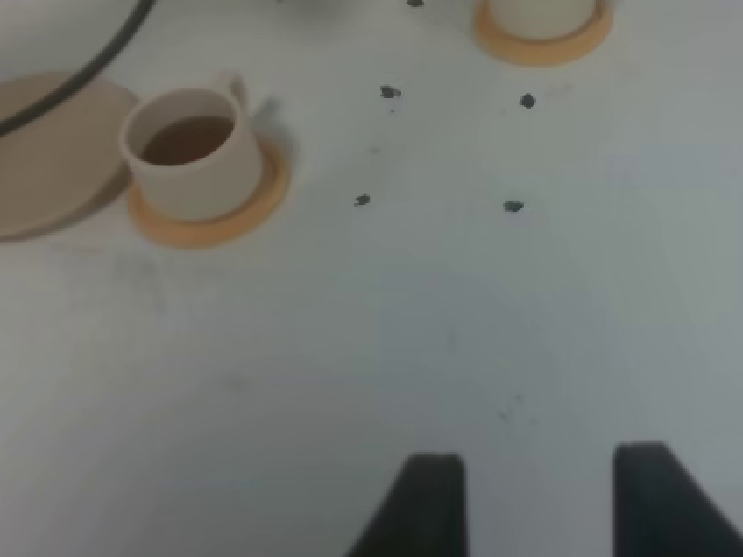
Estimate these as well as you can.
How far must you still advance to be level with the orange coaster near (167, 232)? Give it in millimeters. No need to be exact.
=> About 288 mm
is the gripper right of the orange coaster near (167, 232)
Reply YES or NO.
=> YES
